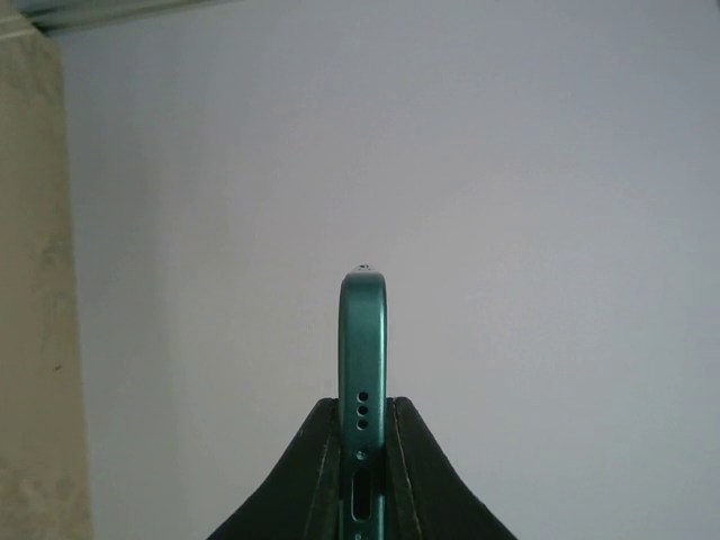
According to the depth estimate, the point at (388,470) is 7.6 cm from the camera.
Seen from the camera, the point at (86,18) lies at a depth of 62.9 cm.
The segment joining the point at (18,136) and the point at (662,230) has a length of 80.0 cm.
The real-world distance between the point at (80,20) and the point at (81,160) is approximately 20.9 cm.
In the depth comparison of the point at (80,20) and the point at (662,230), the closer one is the point at (662,230).
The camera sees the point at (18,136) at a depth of 52.6 cm.
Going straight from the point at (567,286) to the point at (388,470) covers 53.1 cm.
